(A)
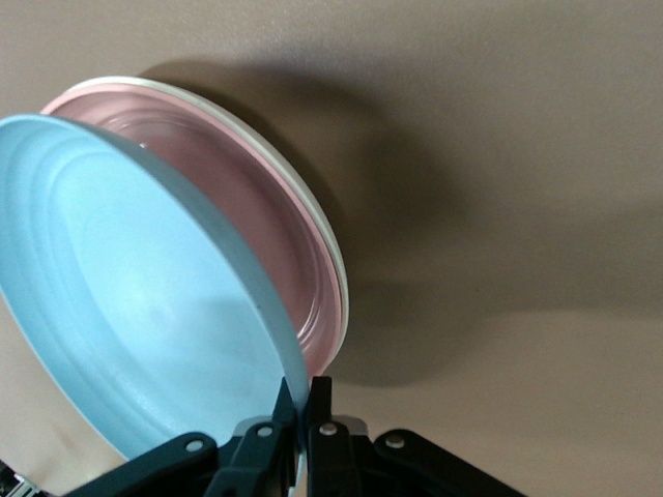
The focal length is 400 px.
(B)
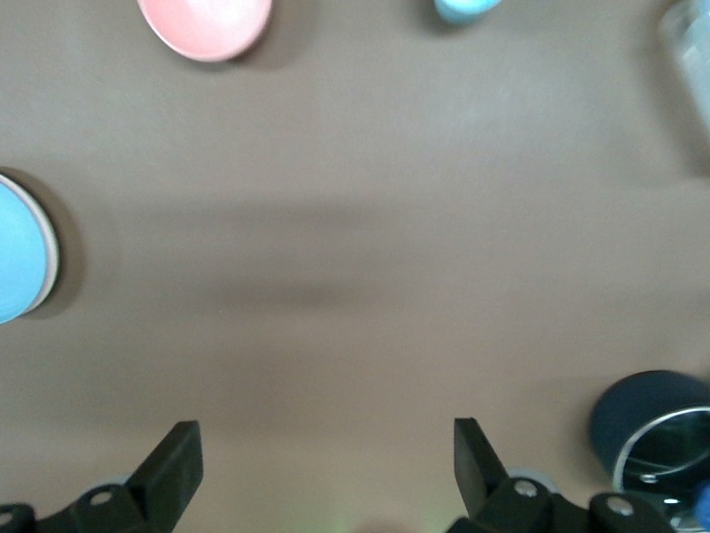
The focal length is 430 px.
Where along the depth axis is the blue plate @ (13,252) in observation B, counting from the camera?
542mm
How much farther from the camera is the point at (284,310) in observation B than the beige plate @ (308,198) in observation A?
394mm
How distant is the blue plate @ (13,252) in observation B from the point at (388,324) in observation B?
486mm
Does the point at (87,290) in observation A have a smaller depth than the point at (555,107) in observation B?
yes
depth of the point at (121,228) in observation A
166mm
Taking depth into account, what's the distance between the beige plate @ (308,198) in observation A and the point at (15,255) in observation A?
132mm
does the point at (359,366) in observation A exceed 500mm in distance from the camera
no
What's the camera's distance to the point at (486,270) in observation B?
510mm
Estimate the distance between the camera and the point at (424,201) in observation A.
169mm
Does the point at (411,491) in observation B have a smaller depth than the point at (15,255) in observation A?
no
